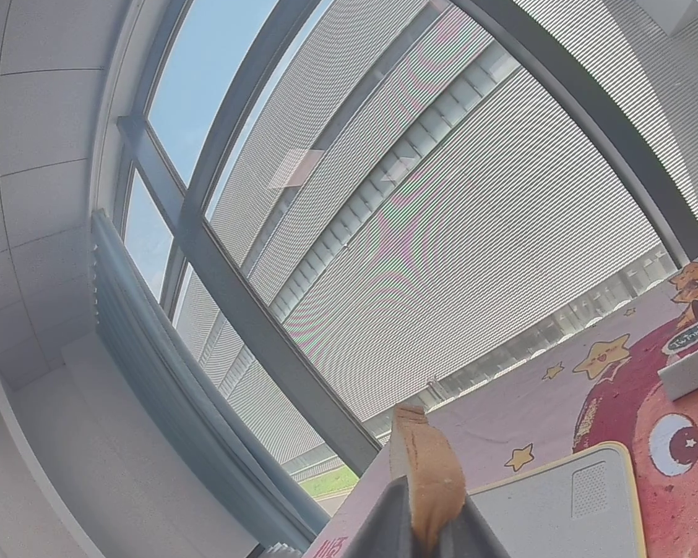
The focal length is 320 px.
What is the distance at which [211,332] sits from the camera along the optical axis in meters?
1.61

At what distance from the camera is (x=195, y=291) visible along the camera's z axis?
1565mm

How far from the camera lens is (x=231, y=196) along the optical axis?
124.4 centimetres

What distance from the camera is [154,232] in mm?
1641

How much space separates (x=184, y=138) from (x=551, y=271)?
61.53 inches

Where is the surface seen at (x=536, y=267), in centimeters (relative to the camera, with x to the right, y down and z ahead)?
(43.6, -3.7, 67.1)

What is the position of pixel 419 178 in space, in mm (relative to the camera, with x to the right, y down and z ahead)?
(168, -257, 785)

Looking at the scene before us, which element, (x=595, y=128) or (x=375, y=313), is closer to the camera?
(x=595, y=128)

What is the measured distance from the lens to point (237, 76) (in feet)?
3.25

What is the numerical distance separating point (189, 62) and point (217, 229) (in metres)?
0.77

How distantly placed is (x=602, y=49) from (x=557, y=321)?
2.102ft

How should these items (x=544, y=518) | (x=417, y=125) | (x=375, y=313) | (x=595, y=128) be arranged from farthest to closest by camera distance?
(x=375, y=313) → (x=417, y=125) → (x=595, y=128) → (x=544, y=518)

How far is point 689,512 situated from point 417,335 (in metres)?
0.86

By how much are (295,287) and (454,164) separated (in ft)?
2.30

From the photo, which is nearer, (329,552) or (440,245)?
(329,552)

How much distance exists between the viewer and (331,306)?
109.7cm

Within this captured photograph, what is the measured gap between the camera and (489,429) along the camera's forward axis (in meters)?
0.30

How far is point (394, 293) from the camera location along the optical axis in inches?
36.74

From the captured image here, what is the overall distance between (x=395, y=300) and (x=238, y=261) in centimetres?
73.1

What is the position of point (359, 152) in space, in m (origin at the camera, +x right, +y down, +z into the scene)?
(0.018, -0.346, 0.864)

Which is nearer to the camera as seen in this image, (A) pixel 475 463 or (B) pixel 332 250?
(A) pixel 475 463

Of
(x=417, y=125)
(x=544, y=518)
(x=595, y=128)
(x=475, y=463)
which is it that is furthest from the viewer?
(x=417, y=125)

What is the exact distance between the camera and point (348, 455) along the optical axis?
115.8 centimetres
